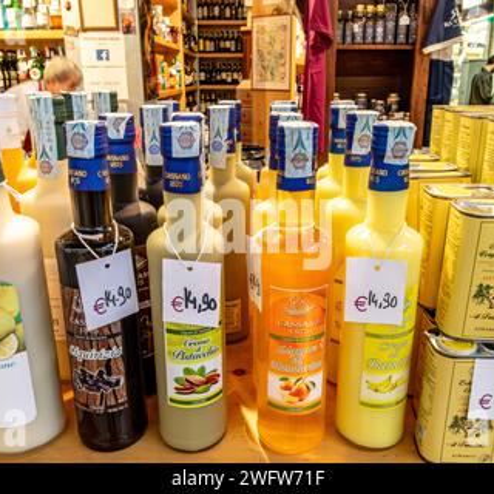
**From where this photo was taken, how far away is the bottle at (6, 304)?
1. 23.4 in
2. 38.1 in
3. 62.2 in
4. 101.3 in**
1.

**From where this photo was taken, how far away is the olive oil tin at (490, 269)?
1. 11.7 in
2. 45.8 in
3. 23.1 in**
3.

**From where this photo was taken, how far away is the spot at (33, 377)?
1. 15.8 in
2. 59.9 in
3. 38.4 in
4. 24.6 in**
4.

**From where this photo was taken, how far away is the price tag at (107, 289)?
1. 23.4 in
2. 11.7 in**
1.

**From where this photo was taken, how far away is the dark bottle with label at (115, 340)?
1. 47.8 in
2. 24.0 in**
2.

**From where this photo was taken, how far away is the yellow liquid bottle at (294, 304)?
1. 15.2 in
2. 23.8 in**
2.

